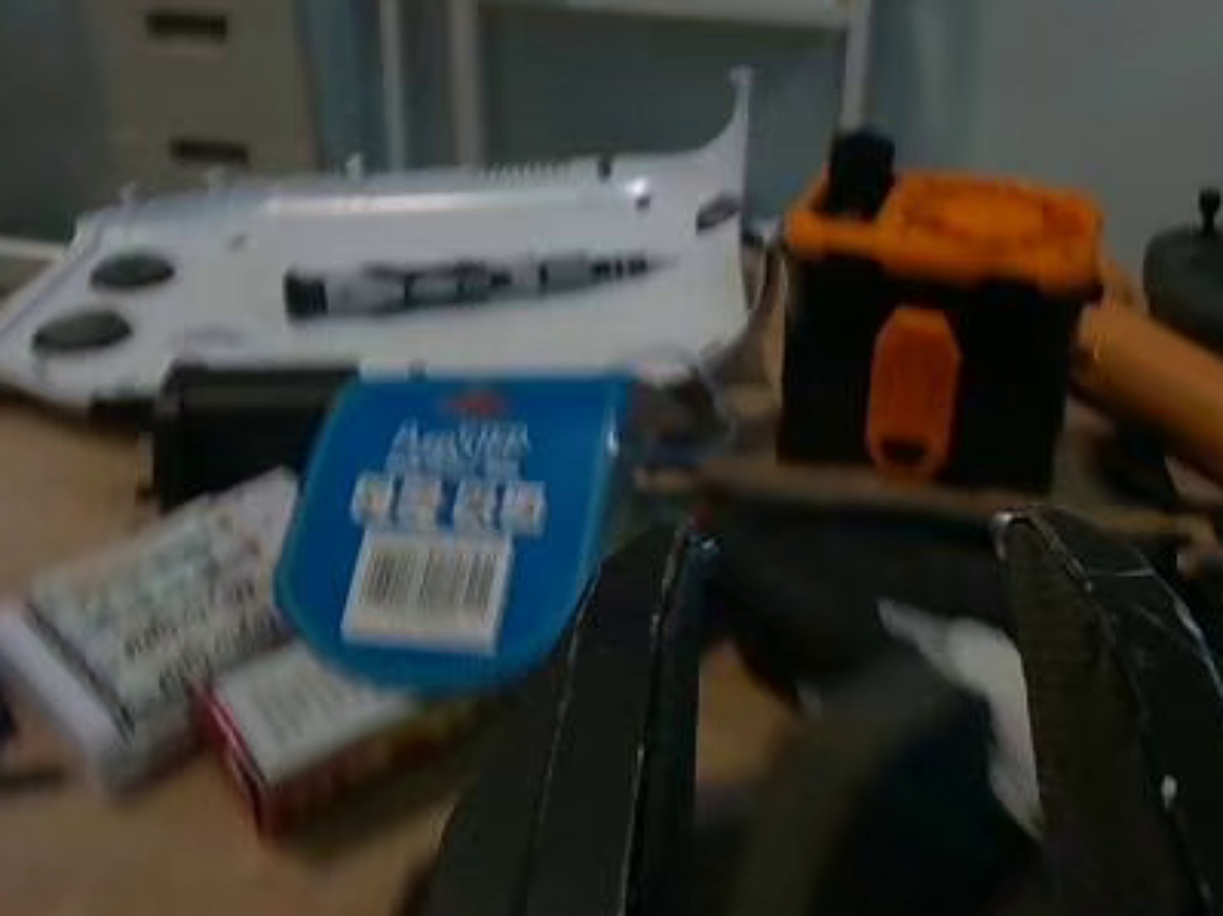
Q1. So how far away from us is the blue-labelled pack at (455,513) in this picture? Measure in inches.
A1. 10.8

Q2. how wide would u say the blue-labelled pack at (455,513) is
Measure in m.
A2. 0.071

